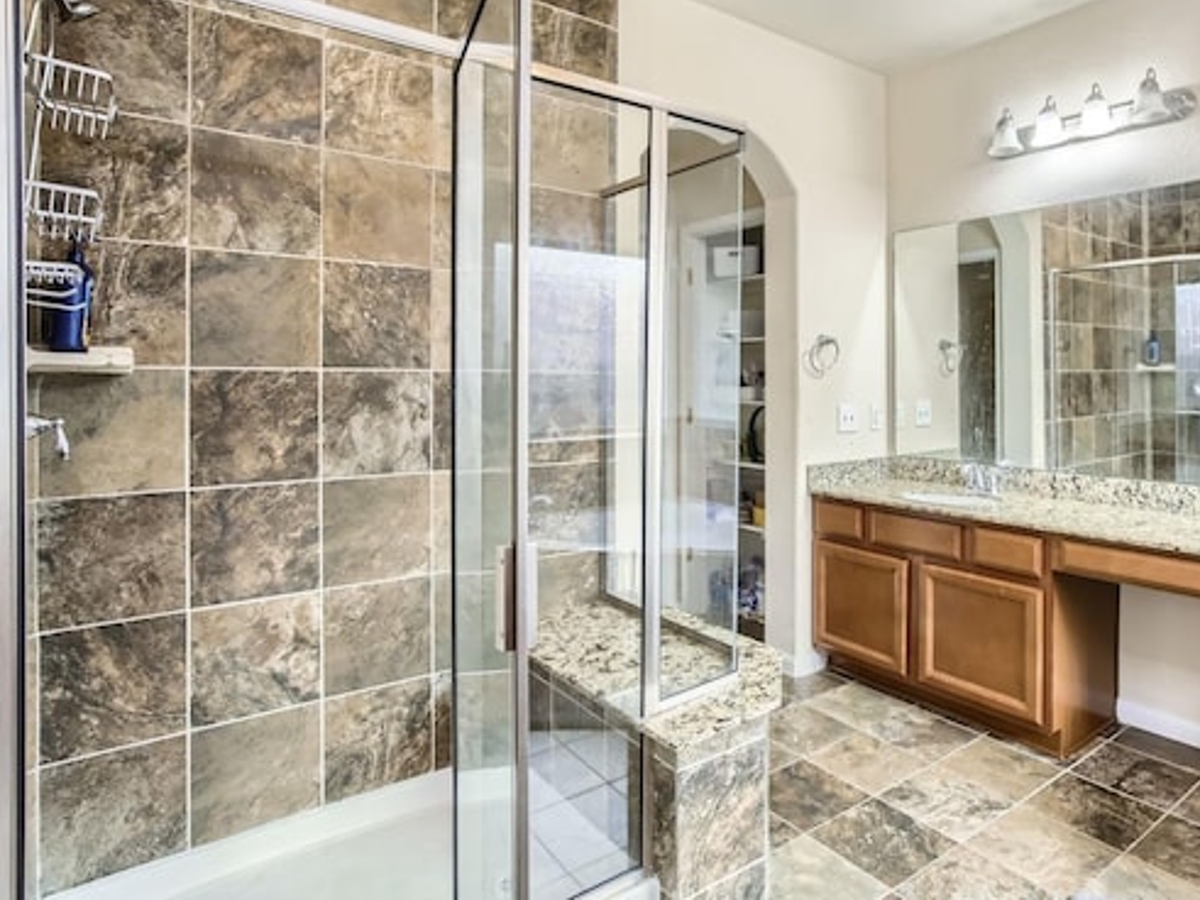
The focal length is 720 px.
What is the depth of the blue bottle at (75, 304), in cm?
163.5
